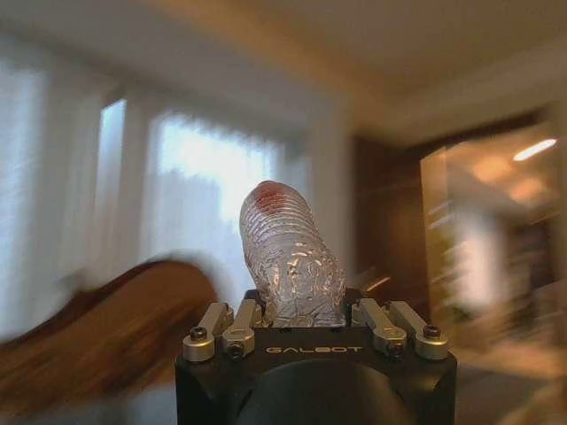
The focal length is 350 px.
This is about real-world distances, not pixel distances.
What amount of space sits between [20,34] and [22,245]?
36.20 inches

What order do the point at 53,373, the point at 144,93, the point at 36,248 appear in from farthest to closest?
the point at 144,93 → the point at 36,248 → the point at 53,373

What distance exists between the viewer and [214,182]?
2.136 m

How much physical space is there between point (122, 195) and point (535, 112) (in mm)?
2554

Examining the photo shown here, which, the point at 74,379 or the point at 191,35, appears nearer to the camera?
the point at 74,379

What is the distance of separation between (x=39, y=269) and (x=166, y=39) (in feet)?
3.962

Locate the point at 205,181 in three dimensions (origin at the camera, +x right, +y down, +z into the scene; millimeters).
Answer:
(-481, -205, 2089)

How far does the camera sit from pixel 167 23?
160.3 centimetres

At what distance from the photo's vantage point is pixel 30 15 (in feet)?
4.756

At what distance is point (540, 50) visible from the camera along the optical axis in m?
2.143

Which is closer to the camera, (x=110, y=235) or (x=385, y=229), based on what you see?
(x=110, y=235)

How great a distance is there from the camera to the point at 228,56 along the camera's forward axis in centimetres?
183.7

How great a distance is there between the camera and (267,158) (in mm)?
2429

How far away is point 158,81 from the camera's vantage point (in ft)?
6.113

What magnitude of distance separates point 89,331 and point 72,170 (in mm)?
765

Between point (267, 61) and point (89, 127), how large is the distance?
3.248 ft

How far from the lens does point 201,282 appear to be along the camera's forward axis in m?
1.603

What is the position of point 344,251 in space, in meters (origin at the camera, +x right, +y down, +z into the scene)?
(0.405, 0.247, 2.414)

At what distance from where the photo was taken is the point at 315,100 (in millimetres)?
2275

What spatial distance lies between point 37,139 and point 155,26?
740 millimetres

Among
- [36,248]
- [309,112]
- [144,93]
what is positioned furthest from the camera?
[309,112]

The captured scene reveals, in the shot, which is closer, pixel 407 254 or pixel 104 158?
pixel 104 158

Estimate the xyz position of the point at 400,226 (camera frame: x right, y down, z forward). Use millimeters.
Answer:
(886, 78, 2699)
